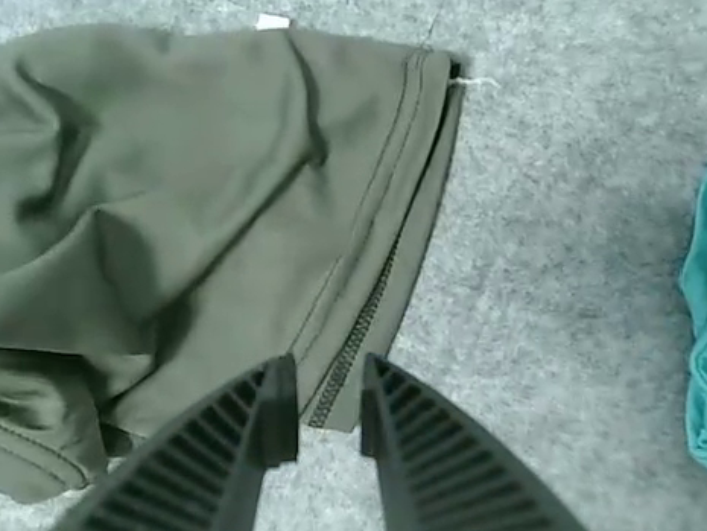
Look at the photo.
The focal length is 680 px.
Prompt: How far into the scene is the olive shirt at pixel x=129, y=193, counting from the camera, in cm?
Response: Estimated at 27.4 cm.

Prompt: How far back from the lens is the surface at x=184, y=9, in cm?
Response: Estimated at 29.2 cm.

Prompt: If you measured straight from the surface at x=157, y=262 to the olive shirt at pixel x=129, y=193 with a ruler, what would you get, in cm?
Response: Estimated: 3.1 cm.

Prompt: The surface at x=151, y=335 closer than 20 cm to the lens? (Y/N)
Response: N.

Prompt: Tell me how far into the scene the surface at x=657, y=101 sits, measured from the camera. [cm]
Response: About 27.4 cm from the camera.

